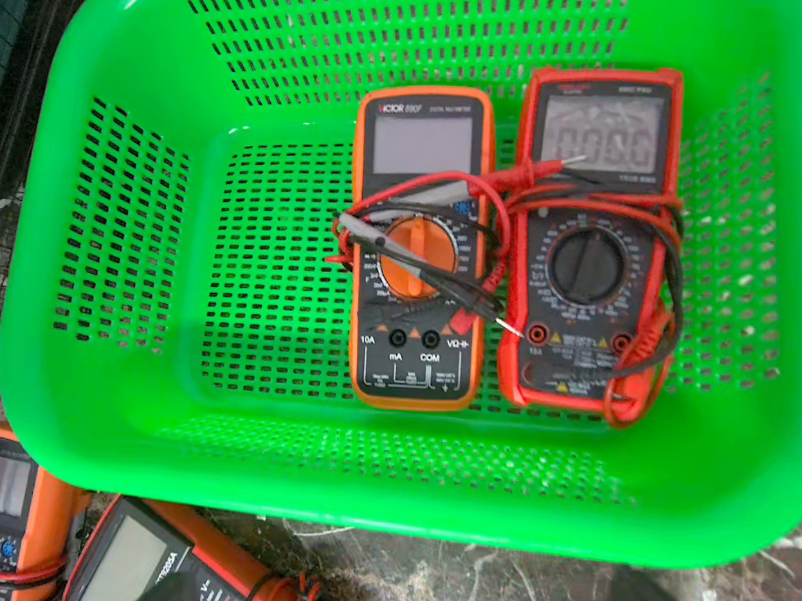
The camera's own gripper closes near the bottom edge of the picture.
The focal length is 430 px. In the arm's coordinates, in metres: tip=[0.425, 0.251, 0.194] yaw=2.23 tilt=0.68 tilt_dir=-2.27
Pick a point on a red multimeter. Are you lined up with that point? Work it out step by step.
Red multimeter: at (590, 245)
Going straight down, the gripper lands at: (436, 529)
Error right in the image ~ 0.074 m
Error up in the image ~ 0.122 m
Image right, in the arm's axes = (cos(yaw), sin(yaw)) = (cos(2.23), sin(2.23)) = (-0.612, 0.790)
Image up, in the arm's axes = (-sin(yaw), cos(yaw)) = (-0.790, -0.612)
Move = error right * image right + error up * image up = 0.074 * (-0.612, 0.790) + 0.122 * (-0.790, -0.612) = (-0.142, -0.016) m
Target = tip + move = (0.425, 0.251) + (-0.142, -0.016) = (0.283, 0.235) m
Length of the move = sqrt((-0.142)**2 + (-0.016)**2) = 0.143 m
Lined up (within 0.02 m)? 0.143 >= 0.02, so no
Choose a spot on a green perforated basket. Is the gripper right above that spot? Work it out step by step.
Green perforated basket: at (422, 519)
Going straight down, the gripper lands at: (436, 529)
Error right in the image ~ -0.005 m
Error up in the image ~ 0.003 m
Image right, in the arm's axes = (cos(yaw), sin(yaw)) = (cos(2.23), sin(2.23)) = (-0.612, 0.790)
Image up, in the arm's axes = (-sin(yaw), cos(yaw)) = (-0.790, -0.612)
Move = error right * image right + error up * image up = -0.005 * (-0.612, 0.790) + 0.003 * (-0.790, -0.612) = (0.001, -0.006) m
Target = tip + move = (0.425, 0.251) + (0.001, -0.006) = (0.426, 0.245) m
Length of the move = sqrt(0.001**2 + (-0.006)**2) = 0.006 m
Lined up (within 0.02 m)? 0.006 < 0.02, so yes
